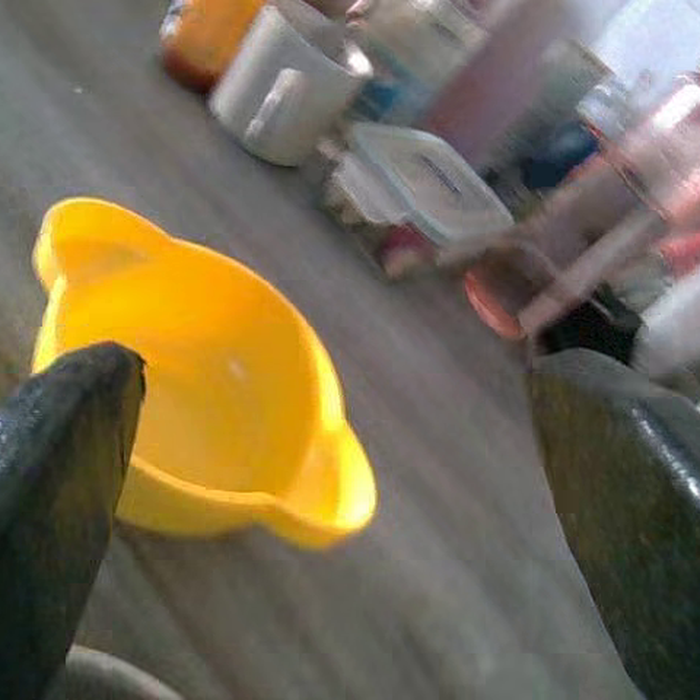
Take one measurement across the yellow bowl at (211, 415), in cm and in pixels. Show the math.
Actual size ≈ 12.4 cm
Opposite edges: (82, 196), (283, 537)
Size in the image = √((283 − 82)² + (537 − 196)²) = 396 px
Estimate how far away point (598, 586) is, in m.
0.078
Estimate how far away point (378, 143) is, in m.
0.394
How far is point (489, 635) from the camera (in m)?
0.258
